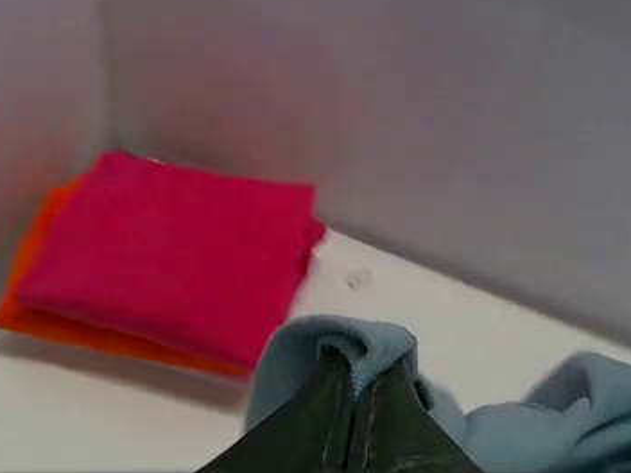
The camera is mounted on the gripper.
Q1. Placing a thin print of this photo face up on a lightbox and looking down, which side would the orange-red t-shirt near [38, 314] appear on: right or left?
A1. Left

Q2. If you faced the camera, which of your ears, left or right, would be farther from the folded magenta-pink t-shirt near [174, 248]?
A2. Left

